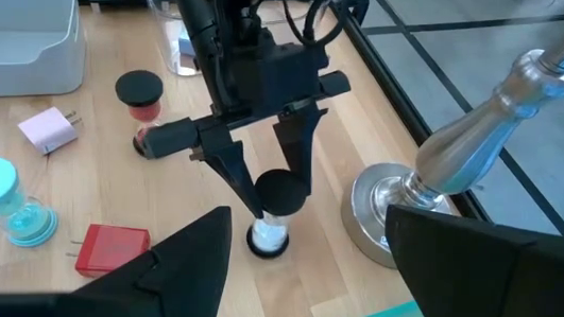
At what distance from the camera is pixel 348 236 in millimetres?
410

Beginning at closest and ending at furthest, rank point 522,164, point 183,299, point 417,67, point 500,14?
point 183,299 < point 522,164 < point 417,67 < point 500,14

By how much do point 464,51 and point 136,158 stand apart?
2.416m

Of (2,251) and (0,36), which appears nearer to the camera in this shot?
(2,251)

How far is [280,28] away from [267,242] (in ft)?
1.329

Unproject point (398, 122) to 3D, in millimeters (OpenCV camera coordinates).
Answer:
(181, -56, 536)

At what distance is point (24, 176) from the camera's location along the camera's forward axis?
379mm

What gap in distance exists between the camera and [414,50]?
7.120 feet

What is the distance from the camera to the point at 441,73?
208.6 cm

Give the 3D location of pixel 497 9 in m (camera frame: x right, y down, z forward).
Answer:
(1.697, -1.178, 2.709)

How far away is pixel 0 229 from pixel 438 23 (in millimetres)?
2681

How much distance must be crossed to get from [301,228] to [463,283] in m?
0.341

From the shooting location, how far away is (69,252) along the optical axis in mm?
343

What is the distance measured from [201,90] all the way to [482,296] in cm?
47.8

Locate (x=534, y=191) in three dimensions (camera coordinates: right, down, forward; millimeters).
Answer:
(1254, 163, 1695)

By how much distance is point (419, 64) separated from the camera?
6.893ft

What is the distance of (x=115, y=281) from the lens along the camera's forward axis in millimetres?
60

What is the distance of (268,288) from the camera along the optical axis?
36.0 cm

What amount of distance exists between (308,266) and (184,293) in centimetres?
33.0

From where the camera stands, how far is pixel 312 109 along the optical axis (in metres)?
0.286

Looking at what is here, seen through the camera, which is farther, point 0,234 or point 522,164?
point 522,164

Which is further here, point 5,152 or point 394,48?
point 394,48

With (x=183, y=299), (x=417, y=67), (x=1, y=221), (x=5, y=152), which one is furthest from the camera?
(x=417, y=67)
